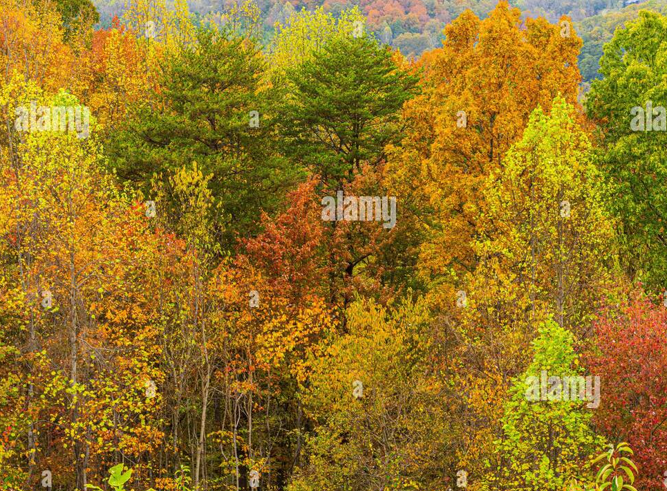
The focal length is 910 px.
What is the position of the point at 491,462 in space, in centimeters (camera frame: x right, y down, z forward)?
(517, 710, 2957)

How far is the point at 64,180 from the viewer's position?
3697 cm

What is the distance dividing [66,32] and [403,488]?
55.7 meters

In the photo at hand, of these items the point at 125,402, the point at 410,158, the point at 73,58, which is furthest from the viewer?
the point at 73,58

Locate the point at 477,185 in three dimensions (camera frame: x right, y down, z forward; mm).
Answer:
(5625, -2339, 35254)

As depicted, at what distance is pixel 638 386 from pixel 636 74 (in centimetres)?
1816

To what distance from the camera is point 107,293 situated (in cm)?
3804

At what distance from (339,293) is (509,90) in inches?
459

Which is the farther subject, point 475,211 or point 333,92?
point 333,92

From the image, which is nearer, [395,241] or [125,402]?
[125,402]

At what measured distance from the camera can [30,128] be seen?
38952 millimetres

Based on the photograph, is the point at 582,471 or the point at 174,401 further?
the point at 174,401

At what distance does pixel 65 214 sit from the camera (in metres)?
36.8

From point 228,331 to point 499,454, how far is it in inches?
521

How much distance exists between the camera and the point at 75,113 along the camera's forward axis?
38.0 metres

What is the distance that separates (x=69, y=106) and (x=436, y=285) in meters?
16.9

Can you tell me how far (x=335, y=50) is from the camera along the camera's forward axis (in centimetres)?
4657

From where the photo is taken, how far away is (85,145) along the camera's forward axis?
3848cm

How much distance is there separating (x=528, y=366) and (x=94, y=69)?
46.1 m

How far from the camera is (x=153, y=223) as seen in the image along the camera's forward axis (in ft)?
130

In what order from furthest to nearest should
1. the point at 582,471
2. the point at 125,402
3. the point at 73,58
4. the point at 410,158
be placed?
the point at 73,58
the point at 410,158
the point at 125,402
the point at 582,471

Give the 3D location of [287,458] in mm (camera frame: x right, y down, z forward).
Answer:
(-1970, 9092, 38699)

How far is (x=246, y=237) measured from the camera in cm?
4087
